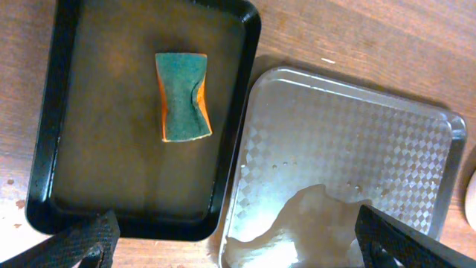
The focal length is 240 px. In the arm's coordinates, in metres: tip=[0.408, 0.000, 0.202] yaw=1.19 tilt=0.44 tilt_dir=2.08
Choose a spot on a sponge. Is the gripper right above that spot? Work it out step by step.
Sponge: pixel (181, 66)
Where the gripper would land: (188, 142)
Error right in the image ≈ -0.009 m
Error up in the image ≈ 0.086 m
Image right, in the arm's axes = (cos(yaw), sin(yaw)) = (cos(1.19), sin(1.19)) = (0.372, 0.928)
Image up, in the arm's axes = (-sin(yaw), cos(yaw)) = (-0.928, 0.372)
Move = error right · image right + error up · image up = -0.009 · (0.372, 0.928) + 0.086 · (-0.928, 0.372) = (-0.083, 0.024) m
Target = tip + move = (0.408, 0.000) + (-0.083, 0.024) = (0.325, 0.024) m
Distance to move = √((-0.083)² + 0.024²) = 0.086 m
Lined up (within 0.02 m)? 0.086 ≥ 0.02, so no
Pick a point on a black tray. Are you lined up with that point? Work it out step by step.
Black tray: pixel (158, 181)
Where the gripper would land: (188, 142)
Error right in the image ≈ -0.037 m
Error up in the image ≈ -0.046 m
Image right, in the arm's axes = (cos(yaw), sin(yaw)) = (cos(1.19), sin(1.19)) = (0.372, 0.928)
Image up, in the arm's axes = (-sin(yaw), cos(yaw)) = (-0.928, 0.372)
Move = error right · image right + error up · image up = -0.037 · (0.372, 0.928) + (-0.046) · (-0.928, 0.372) = (0.029, -0.051) m
Target = tip + move = (0.408, 0.000) + (0.029, -0.051) = (0.437, -0.051) m
Distance to move = √(0.029² + (-0.051)²) = 0.059 m
Lined up (within 0.02 m)? 0.059 ≥ 0.02, so no
